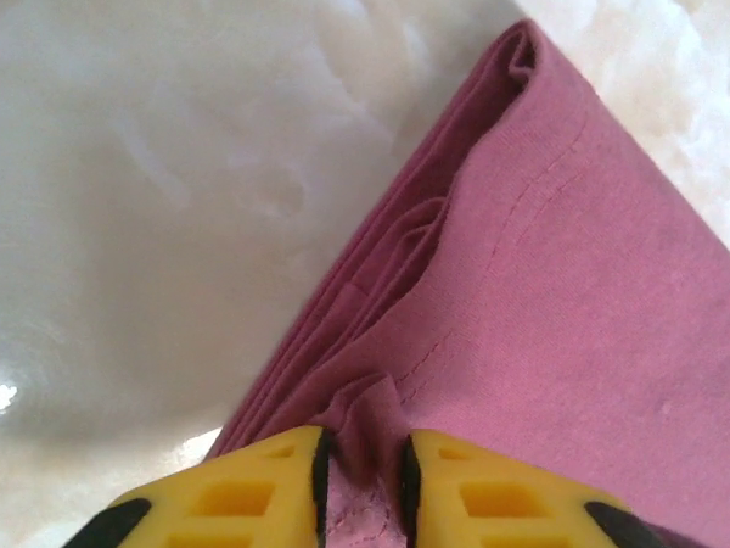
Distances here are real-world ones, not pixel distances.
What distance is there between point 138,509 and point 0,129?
6.2 centimetres

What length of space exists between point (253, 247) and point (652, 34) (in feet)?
0.354

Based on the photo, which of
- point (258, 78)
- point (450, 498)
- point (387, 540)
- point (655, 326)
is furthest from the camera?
point (655, 326)

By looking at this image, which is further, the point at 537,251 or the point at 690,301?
the point at 690,301

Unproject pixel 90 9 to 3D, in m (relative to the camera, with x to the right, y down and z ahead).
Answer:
(-0.043, -0.042, 0.075)

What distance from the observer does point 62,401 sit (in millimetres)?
88

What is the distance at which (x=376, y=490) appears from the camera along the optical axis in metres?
0.093

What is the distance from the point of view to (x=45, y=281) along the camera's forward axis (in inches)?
3.24

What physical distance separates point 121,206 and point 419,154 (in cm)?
5.8

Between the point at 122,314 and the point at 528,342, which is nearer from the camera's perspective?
the point at 122,314

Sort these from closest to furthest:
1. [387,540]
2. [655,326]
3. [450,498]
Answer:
1. [450,498]
2. [387,540]
3. [655,326]

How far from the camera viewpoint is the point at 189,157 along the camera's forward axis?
86 mm

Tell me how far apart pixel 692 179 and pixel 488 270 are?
0.074m

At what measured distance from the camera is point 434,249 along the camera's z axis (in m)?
0.098

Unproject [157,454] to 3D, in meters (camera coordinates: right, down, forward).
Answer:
(-0.043, 0.037, 0.098)

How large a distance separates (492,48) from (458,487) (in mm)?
85

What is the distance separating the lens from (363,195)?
0.099 m

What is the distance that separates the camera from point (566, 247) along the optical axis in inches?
4.53

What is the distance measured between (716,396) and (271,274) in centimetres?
15.7

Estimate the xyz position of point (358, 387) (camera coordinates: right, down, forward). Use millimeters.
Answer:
(-1, 23, 95)

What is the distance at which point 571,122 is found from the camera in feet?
0.337

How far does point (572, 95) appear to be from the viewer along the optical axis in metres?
0.100
